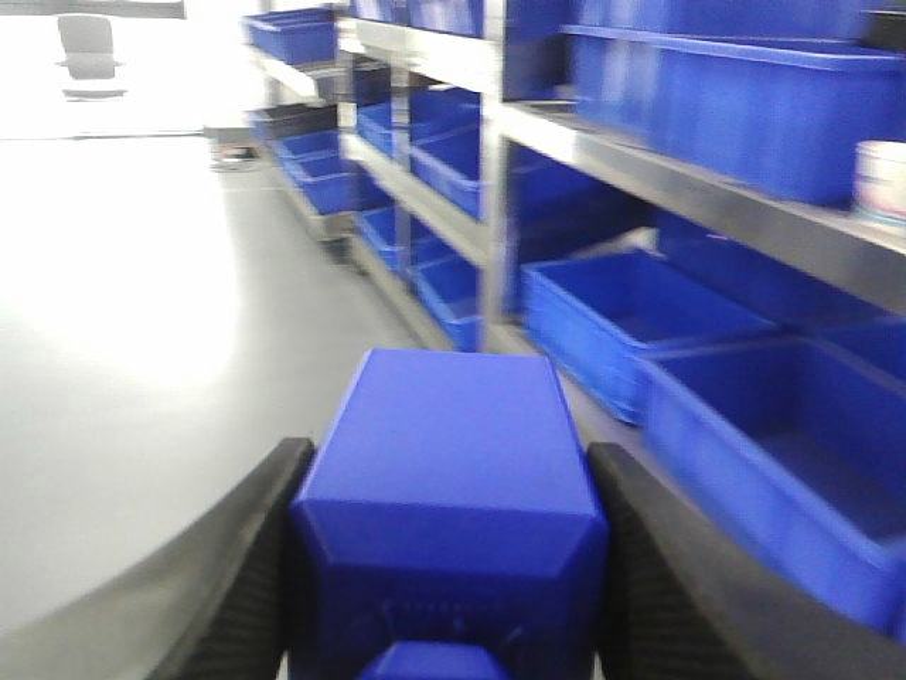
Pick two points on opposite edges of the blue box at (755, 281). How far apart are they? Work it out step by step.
Real span ≈ 43.2 cm
Endpoints: (659, 237), (849, 325)
Span in the image = √((849 - 659)² + (325 - 237)²) = 209 px
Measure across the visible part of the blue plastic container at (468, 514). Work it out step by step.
Real span ≈ 4.5 cm
Endpoints: (289, 512), (602, 516)
Span in the image = √((602 - 289)² + (516 - 512)²) = 313 px
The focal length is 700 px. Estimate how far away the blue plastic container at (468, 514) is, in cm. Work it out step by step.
Distance from the camera = focal length · real span / span in the image = 700 · 4.5 / 313 = 10.1 cm
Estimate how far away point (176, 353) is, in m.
2.319
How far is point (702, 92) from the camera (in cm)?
94.8
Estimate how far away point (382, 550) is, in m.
0.095
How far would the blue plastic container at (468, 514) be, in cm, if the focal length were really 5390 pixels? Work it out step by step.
Distance from the camera = focal length · real span / span in the image = 5390 · 4.5 / 313 = 77.5 cm
